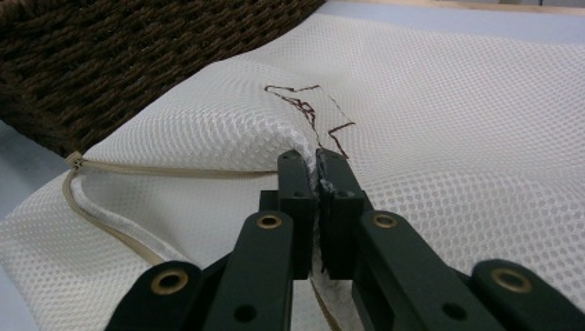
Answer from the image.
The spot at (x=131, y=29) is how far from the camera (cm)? About 21.3 cm.
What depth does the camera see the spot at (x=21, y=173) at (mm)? About 260 mm.
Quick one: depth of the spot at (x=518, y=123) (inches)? About 7.7 in.
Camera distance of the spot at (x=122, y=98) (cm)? About 22.5 cm.
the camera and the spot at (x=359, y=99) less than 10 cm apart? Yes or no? No.
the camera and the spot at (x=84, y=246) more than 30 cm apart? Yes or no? No.
